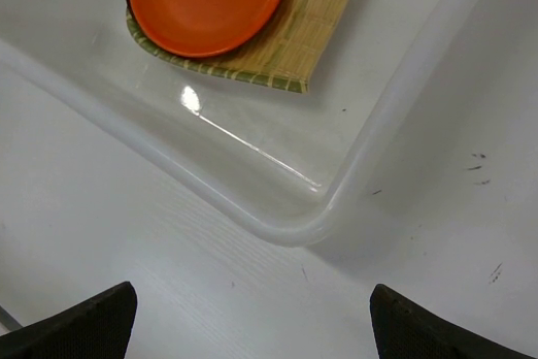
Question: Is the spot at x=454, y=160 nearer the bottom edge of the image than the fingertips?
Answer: No.

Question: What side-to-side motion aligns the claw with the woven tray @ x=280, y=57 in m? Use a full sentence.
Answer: I need to move sideways to line up with the woven tray, and the move is 0.015m to the right.

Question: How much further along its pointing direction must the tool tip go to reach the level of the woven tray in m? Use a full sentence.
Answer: For the fingertips to be even with the woven tray, the arm must advance 0.260m.

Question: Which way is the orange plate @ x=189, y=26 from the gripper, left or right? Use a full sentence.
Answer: From the hand's current position, the orange plate is to the left.

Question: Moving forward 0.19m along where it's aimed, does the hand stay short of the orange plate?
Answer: Yes.

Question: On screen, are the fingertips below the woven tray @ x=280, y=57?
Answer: Yes.

